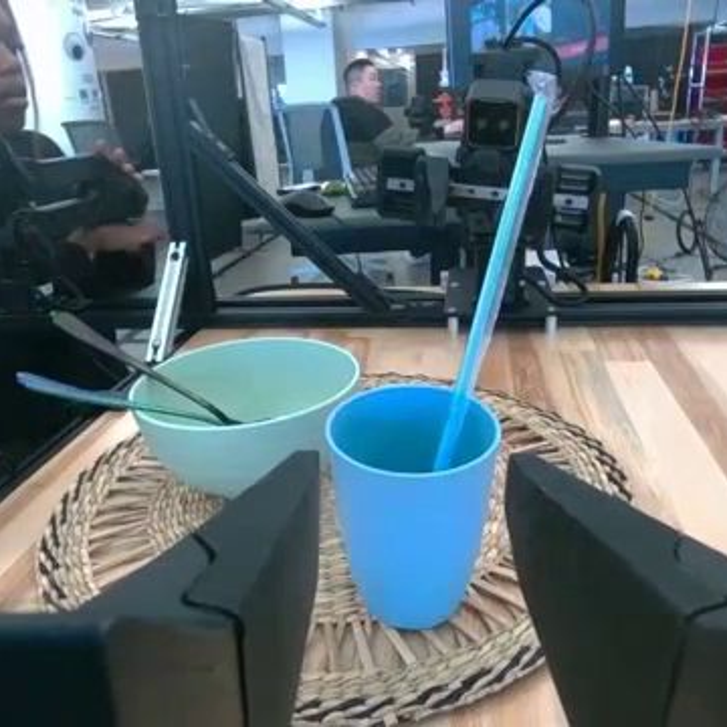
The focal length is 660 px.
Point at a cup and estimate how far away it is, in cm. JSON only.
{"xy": [412, 507], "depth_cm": 27.3}
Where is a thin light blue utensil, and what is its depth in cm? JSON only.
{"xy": [461, 410], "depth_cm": 29.7}
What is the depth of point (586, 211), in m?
0.550
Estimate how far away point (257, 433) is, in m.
0.371
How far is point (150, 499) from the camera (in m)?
0.431
